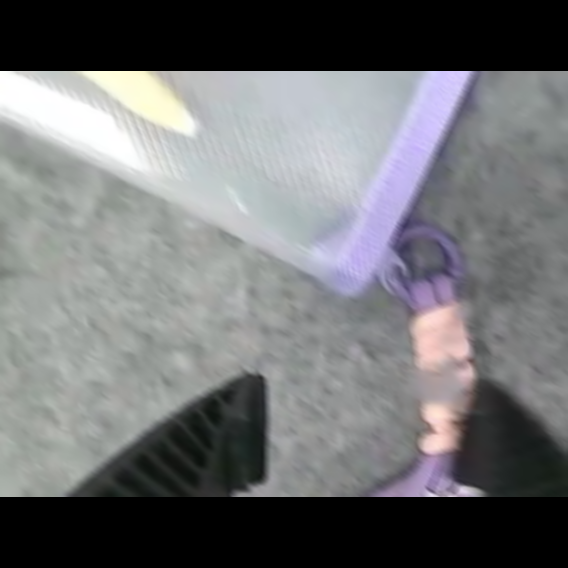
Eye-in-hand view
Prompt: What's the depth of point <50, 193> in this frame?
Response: Roughly 8.0 inches from the viewpoint.

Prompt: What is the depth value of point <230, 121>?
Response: 7.8 inches.

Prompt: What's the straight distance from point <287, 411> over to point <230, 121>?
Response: About 3.3 inches.

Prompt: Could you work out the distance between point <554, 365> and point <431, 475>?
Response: The distance is about 1.9 inches.

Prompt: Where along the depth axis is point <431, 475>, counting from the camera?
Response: About 8.2 inches from the camera.

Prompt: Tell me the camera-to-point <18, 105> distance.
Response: About 7.8 inches from the camera.

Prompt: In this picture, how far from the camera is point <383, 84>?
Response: Around 7.7 inches.

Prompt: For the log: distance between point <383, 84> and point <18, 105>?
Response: My estimate is 3.9 inches.

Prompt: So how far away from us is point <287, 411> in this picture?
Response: 8.2 inches or so.

